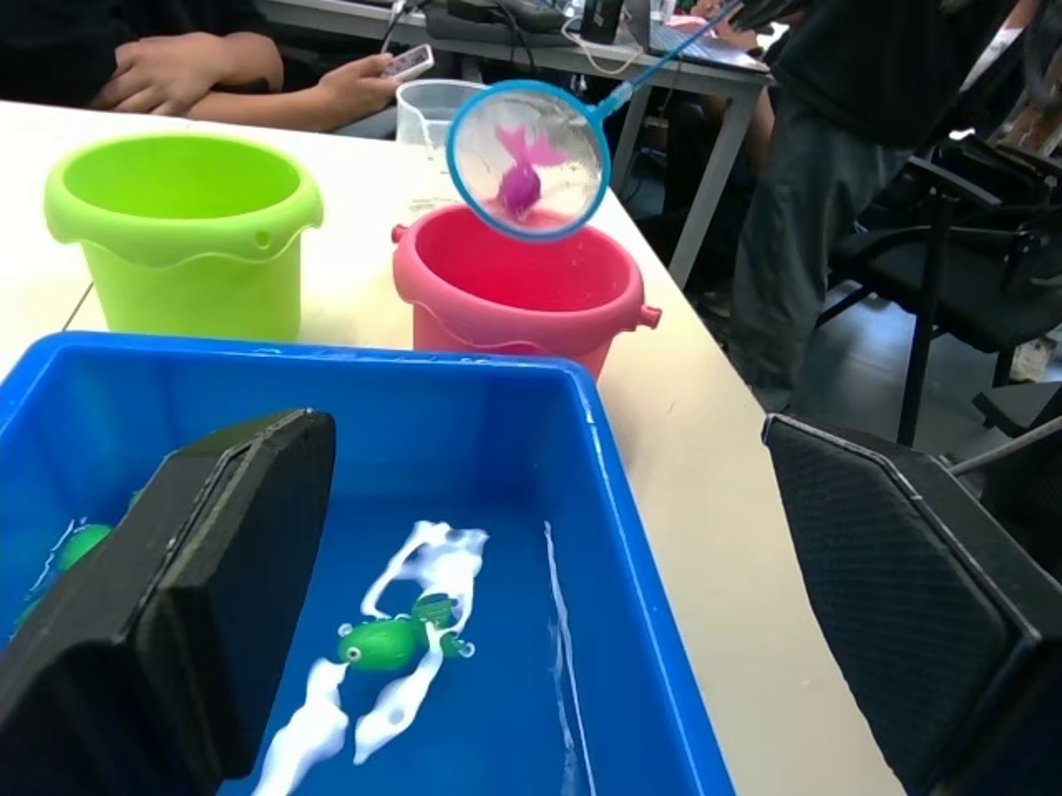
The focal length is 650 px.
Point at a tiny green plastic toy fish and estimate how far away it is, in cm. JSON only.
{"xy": [382, 645], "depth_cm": 19.0}
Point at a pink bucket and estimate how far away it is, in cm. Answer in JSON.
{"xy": [473, 310], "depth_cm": 25.0}
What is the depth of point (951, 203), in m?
1.090
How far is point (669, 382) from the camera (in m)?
0.392
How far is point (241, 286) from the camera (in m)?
0.284
